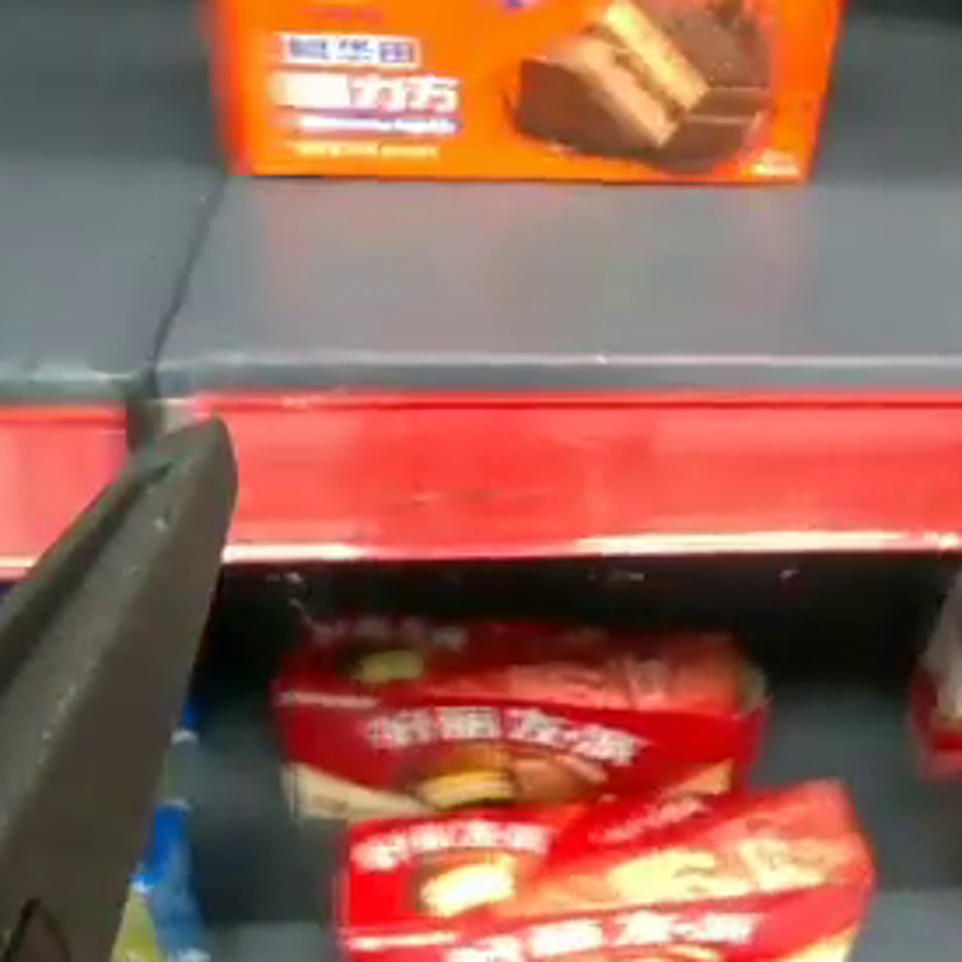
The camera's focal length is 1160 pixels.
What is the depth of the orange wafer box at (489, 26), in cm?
33.9
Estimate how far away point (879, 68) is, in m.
0.479
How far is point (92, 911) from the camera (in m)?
0.089
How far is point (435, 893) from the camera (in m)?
0.505
